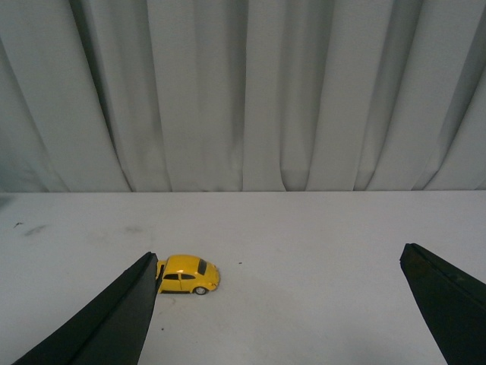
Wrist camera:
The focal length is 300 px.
Input: how far till the fingertips are even with the toy at [184, 273]
I need it in centimeters.
Output: Approx. 18.8 centimetres.
Input: Give me the in-plane correction for aiming the gripper at the toy at [184, 273]. I need it in centimeters.
Output: Left: 7.9 centimetres; down: 20.5 centimetres.
